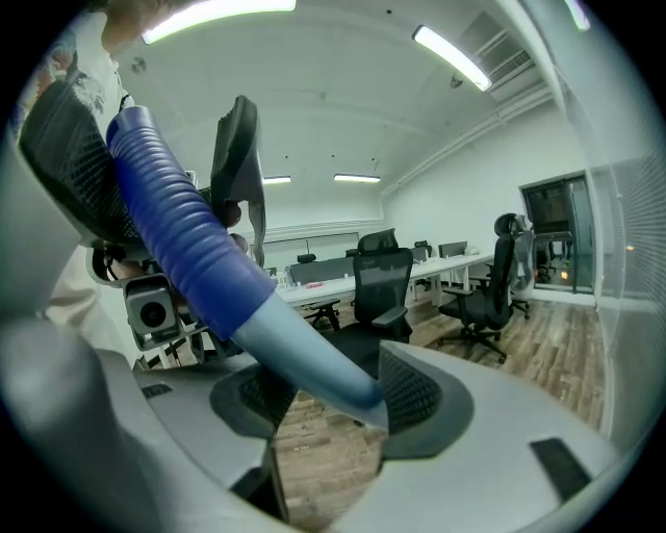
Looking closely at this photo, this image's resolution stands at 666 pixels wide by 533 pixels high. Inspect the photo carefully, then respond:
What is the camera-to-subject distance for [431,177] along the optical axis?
11.377 ft

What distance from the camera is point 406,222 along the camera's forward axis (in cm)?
473.1

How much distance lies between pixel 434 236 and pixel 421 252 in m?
1.738

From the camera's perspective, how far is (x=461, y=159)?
254.1 centimetres

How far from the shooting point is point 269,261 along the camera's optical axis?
5.214m

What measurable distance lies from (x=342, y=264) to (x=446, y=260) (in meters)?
1.840

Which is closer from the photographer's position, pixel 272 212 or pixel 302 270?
pixel 302 270

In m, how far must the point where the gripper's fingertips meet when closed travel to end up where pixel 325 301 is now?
1.335

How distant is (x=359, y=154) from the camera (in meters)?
3.836

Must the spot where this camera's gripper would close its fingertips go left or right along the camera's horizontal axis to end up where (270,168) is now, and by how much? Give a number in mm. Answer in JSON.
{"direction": "left", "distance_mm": 1858}

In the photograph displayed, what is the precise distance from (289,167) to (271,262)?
3147mm

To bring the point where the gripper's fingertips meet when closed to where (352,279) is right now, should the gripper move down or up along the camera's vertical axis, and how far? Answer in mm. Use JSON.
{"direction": "down", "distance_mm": 122}

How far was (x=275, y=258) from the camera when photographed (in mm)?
5283

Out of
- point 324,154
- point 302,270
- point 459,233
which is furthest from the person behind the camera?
point 324,154

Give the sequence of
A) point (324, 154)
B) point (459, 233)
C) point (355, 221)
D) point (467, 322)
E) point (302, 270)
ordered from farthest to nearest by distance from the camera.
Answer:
point (355, 221)
point (324, 154)
point (459, 233)
point (302, 270)
point (467, 322)

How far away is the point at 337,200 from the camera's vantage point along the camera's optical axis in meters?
5.267

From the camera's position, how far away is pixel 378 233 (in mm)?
1335

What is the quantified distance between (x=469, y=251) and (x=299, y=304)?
11.229 ft

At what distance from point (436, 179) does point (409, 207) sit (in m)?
1.248

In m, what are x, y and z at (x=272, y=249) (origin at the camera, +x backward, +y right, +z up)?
(-5.218, -2.185, 0.560)

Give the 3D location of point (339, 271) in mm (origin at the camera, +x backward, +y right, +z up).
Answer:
(-2145, 61, -78)

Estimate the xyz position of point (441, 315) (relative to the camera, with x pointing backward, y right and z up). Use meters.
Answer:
(-2.277, 1.778, -0.843)

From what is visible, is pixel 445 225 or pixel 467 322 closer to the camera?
pixel 467 322

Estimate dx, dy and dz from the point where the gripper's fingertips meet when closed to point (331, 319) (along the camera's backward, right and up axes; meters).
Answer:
(-1.270, -0.028, -0.430)

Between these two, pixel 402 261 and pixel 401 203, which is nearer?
pixel 402 261

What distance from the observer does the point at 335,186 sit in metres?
5.175

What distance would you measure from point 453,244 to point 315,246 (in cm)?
425.8
